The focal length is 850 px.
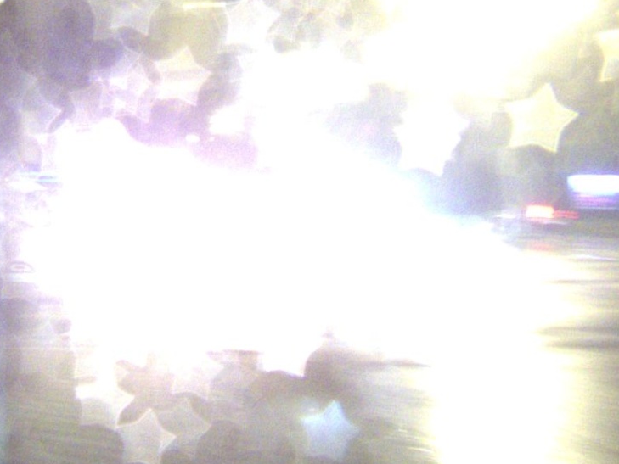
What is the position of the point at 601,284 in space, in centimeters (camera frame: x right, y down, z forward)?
(478, 83, 1516)

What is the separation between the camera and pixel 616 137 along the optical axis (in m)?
41.2

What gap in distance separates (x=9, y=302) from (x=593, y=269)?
12.1 meters

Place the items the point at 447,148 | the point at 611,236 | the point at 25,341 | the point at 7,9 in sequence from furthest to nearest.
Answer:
1. the point at 447,148
2. the point at 611,236
3. the point at 25,341
4. the point at 7,9

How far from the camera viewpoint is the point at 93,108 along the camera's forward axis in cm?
3229

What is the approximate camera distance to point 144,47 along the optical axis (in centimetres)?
604

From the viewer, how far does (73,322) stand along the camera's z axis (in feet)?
34.0

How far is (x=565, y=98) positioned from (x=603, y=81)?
1.82m

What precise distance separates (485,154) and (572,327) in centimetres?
4376

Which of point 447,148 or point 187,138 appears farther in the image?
point 447,148

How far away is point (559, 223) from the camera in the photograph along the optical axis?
41302mm

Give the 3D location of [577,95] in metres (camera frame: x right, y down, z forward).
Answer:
(12.47, -6.37, 42.52)

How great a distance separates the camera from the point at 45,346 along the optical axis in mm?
12377

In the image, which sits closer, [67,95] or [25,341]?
[25,341]

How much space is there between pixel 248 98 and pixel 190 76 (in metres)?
27.8

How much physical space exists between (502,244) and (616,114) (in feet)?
42.5

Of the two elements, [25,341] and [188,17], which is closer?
[188,17]

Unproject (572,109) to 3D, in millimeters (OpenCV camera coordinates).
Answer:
(12497, -5807, 43455)

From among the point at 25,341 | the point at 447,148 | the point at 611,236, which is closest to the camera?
the point at 25,341

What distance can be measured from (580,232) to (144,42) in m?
41.9

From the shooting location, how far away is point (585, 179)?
3029 inches

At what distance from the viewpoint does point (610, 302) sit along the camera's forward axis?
12.6 meters

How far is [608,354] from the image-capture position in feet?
28.0
